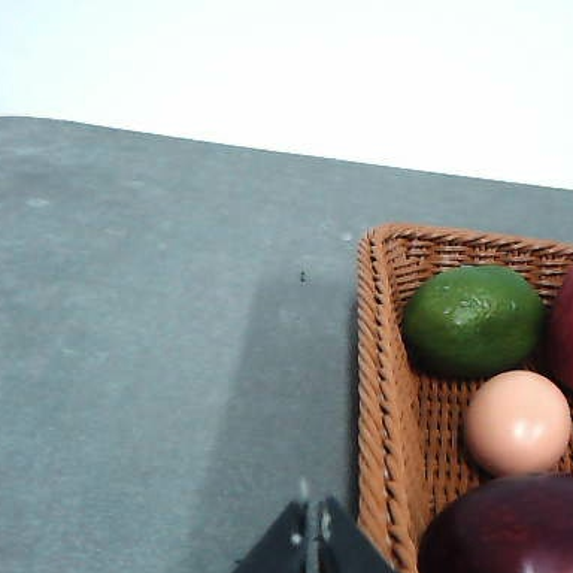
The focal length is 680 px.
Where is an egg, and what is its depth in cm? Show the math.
Position in the image: (517, 431)
Endpoints: (464, 423), (570, 423)
Span in the image = 570 - 464 = 106 px
True span: about 4.4 cm
Distance from the camera = focal length * true span / span in the image = 680 * 4.4 / 106 = 28.2 cm
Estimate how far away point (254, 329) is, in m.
0.41
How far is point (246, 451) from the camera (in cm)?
31.3
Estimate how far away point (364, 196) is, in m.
0.64
